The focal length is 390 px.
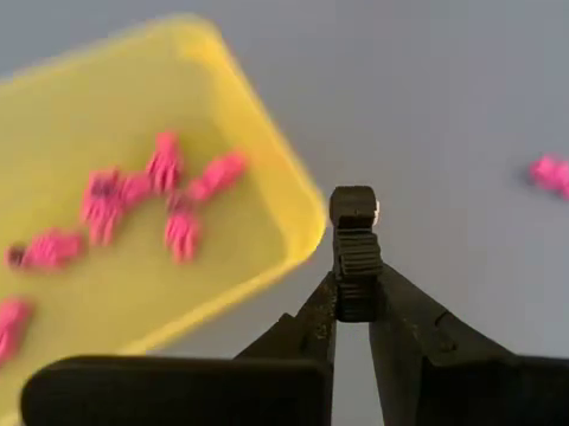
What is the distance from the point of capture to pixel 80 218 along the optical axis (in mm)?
211

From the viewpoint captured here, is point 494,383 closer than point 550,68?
Yes

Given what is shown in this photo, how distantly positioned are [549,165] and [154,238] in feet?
0.769

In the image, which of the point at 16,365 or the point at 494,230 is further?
the point at 494,230

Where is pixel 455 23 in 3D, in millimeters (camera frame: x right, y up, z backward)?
(125, 139, -275)

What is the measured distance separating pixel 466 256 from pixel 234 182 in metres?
0.141

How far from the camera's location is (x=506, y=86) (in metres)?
0.259

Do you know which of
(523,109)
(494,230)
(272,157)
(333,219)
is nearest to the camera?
(333,219)

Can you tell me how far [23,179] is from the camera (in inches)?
8.26

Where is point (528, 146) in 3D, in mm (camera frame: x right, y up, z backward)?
(160, 44, -244)

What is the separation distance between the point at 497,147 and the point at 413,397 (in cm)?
22.9

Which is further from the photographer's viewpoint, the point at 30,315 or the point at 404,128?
the point at 404,128

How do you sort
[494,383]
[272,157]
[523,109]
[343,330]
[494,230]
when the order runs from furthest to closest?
1. [523,109]
2. [494,230]
3. [343,330]
4. [272,157]
5. [494,383]

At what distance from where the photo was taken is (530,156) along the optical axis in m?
0.241

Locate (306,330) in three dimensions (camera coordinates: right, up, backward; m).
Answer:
(0.004, -0.021, -0.067)

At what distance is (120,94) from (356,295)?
0.165 metres

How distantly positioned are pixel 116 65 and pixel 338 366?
0.182 meters

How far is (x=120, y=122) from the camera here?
21.3 centimetres

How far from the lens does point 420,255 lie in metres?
0.216

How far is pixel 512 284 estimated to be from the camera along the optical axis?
0.213m

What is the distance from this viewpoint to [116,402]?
3.7 centimetres

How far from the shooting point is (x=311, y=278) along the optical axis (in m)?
0.209

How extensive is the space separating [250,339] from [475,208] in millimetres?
152
